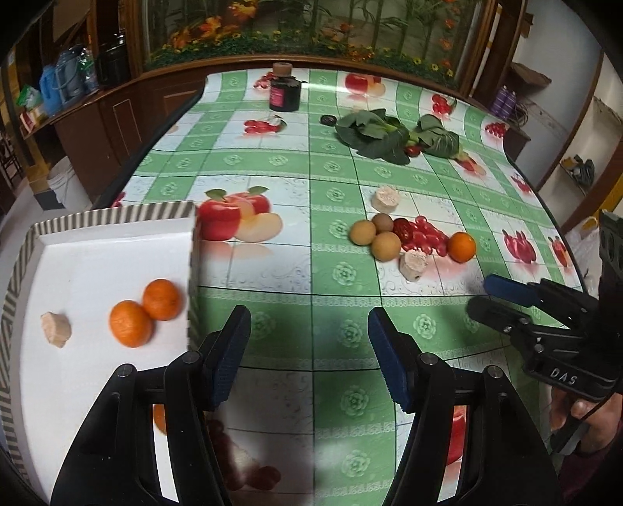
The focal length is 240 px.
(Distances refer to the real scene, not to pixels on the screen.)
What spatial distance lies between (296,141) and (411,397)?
329mm

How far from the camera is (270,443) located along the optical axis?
11.9cm

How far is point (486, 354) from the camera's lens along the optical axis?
0.542 feet

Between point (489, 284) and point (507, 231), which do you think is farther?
point (507, 231)

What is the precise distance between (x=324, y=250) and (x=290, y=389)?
12.0 centimetres

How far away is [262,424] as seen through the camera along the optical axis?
127mm

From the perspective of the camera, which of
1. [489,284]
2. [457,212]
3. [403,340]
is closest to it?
[403,340]

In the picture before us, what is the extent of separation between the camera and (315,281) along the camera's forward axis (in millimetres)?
194

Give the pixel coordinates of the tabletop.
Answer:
(311,179)

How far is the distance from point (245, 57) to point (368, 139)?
36.93 inches

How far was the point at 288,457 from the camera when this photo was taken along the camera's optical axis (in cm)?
11.5

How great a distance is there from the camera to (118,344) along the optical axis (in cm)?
13.2

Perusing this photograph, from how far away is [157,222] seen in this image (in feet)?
0.597

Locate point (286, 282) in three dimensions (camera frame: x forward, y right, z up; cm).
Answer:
(19.0, -1.8, -2.2)

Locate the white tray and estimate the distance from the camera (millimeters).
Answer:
(112, 211), 160 millimeters

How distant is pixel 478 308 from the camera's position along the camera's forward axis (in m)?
0.142

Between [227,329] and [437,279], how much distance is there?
0.195m

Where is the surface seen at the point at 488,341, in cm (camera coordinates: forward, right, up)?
(17.2, 17.3, -8.4)
